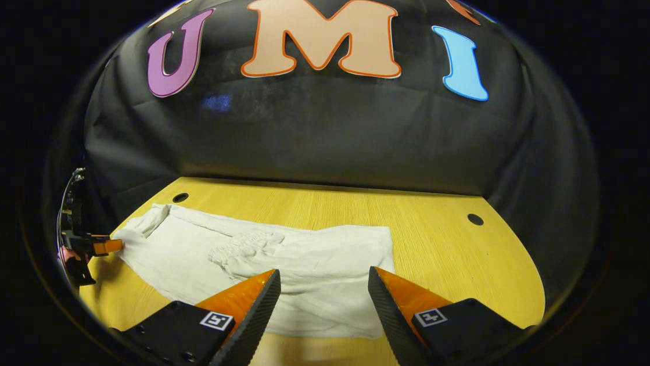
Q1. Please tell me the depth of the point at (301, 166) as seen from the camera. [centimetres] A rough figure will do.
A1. roughly 48 centimetres

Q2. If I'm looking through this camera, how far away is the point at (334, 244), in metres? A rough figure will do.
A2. roughly 0.30 metres

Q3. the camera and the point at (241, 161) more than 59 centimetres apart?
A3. no

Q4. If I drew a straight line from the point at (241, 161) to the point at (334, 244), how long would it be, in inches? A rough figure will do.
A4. roughly 14 inches

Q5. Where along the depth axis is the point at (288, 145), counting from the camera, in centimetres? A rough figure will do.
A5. roughly 45 centimetres

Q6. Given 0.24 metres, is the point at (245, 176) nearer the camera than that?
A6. no

